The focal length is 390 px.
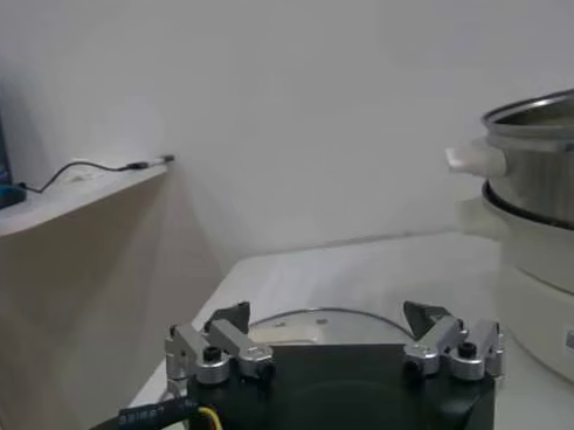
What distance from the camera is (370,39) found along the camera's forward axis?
60.3cm

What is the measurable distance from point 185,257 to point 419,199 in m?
0.470

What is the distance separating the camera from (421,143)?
634 millimetres

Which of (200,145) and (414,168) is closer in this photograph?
(414,168)

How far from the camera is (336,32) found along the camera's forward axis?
2.004 ft

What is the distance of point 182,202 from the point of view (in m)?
0.756

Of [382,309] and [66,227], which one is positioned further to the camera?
[66,227]

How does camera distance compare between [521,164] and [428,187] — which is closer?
[521,164]

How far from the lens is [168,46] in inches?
26.53

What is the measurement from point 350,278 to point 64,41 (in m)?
0.655

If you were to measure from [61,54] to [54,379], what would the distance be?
2.489 feet

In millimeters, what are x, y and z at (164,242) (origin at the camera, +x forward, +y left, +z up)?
(789, 247, -56)

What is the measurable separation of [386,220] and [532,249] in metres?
0.387

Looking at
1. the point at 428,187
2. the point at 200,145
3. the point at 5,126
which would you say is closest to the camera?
the point at 428,187

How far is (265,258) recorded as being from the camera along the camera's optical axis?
0.727m

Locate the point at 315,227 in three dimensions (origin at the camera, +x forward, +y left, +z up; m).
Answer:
(0.717, -0.053, -0.023)

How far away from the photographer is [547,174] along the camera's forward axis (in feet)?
0.876

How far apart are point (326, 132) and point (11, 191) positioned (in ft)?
1.562

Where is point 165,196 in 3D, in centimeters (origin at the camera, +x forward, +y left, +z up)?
(75.9, 23.5, 3.5)

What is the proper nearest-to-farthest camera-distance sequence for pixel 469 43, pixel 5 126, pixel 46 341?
pixel 469 43, pixel 5 126, pixel 46 341

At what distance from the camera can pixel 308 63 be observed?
0.634 m

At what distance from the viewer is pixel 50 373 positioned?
96.3 centimetres

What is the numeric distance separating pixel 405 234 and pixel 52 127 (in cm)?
70.4
